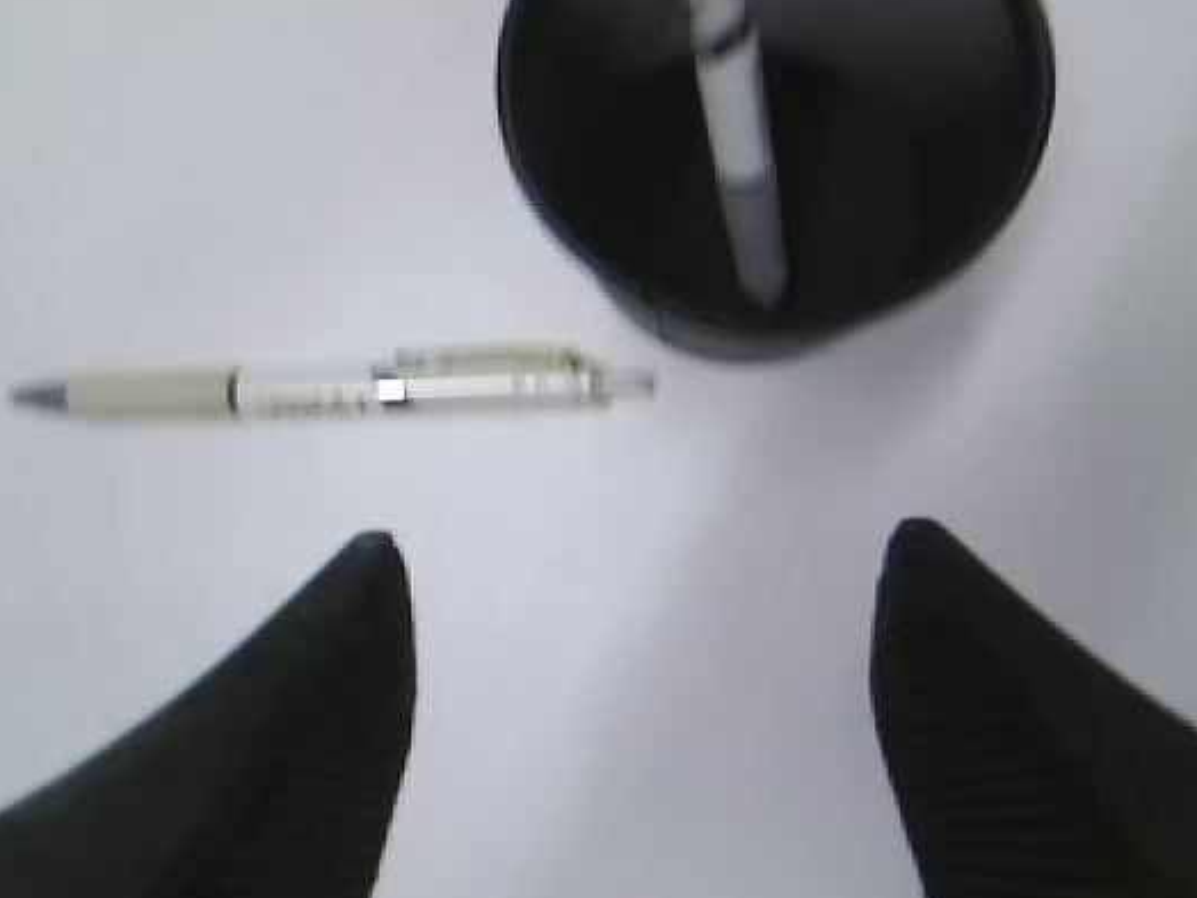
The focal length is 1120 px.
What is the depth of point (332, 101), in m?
0.262
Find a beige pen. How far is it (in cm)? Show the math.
Location: (334, 391)
Endpoints: (10, 396), (649, 372)
Size in the image = sqrt((649 - 10)^2 + (396 - 372)^2) = 639 px
Real size ≈ 14.7 cm
Distance = focal length * real size / size in the image = 1120 * 14.7 / 639 = 25.8 cm
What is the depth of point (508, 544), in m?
0.257
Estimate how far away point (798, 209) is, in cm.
25.3
